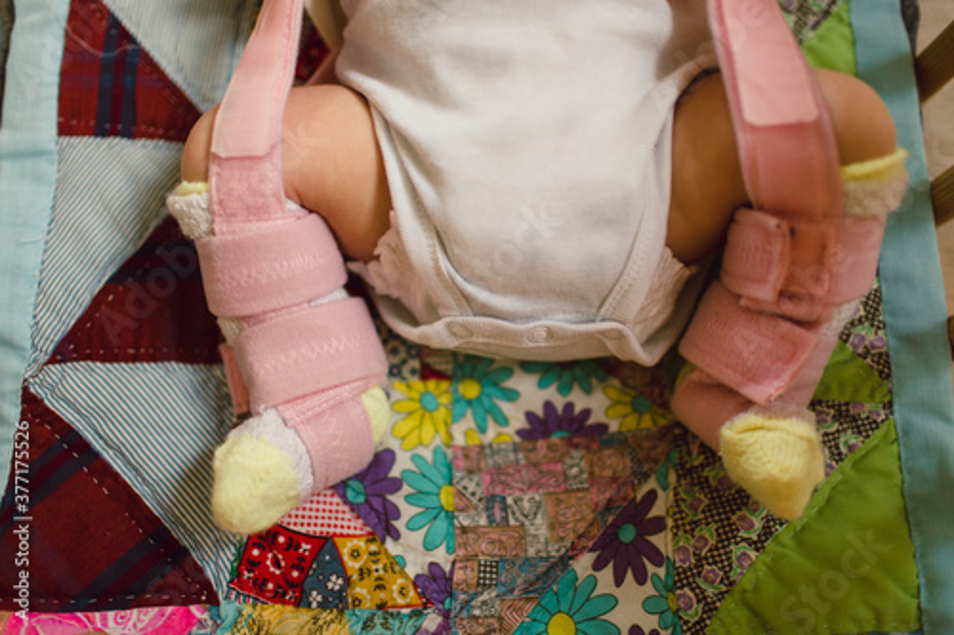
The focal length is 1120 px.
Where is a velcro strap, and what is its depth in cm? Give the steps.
Location: (800, 262)
Opposite edges: (722, 266), (876, 258)
Size in pixels = sqrt((876 - 722)**2 + (266 - 258)**2) = 154 px
True size ~ 6.4 cm
Depth = focal length * true size / size in pixels = 1120 * 6.4 / 154 = 46.5 cm
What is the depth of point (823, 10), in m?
0.58
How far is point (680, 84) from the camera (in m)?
0.48
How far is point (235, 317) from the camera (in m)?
0.50
